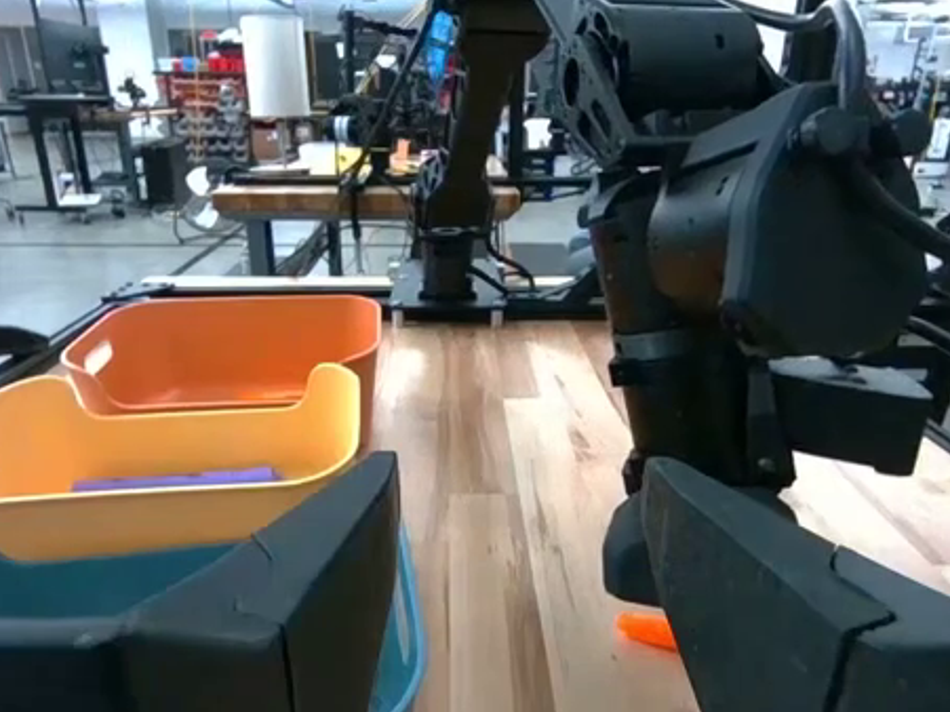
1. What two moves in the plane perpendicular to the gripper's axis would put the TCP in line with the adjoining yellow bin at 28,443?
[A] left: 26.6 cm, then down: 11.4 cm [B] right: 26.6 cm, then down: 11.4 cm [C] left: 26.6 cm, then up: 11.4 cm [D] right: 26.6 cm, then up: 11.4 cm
A
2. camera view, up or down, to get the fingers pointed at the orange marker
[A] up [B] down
B
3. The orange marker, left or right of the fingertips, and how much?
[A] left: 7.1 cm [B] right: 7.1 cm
B
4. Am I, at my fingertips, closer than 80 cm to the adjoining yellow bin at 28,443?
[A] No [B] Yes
B
